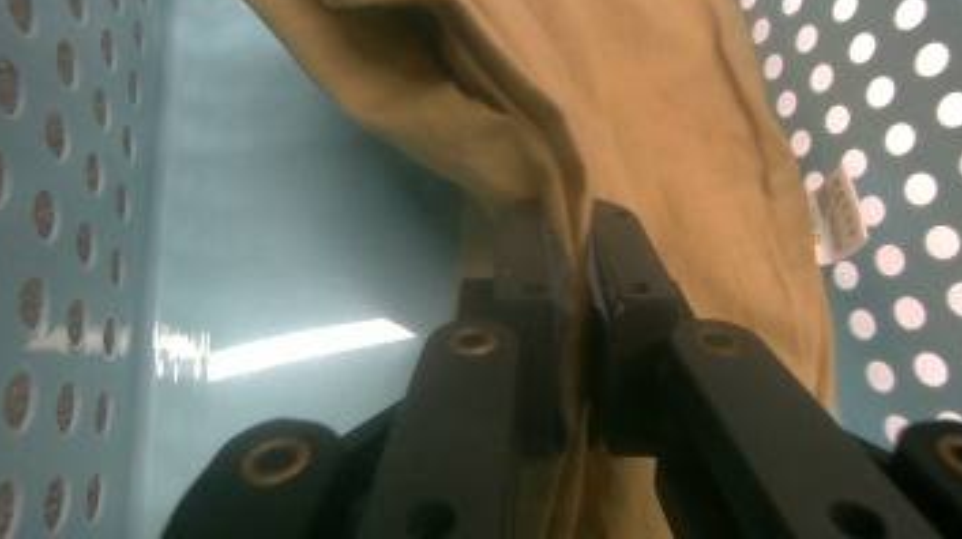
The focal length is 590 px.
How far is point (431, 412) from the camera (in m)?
0.06
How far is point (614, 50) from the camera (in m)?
0.19
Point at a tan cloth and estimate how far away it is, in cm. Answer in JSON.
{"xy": [581, 61], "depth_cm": 18.9}
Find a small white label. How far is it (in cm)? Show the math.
Position in the image: (838, 221)
Edge pixels: (825, 177), (844, 256)
Size in pixels = √((844 − 825)² + (256 − 177)²) = 81 px
Real size ≈ 2.5 cm
Depth = focal length × real size / size in pixels = 590 × 2.5 / 81 = 18.2 cm
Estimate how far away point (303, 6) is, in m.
0.11
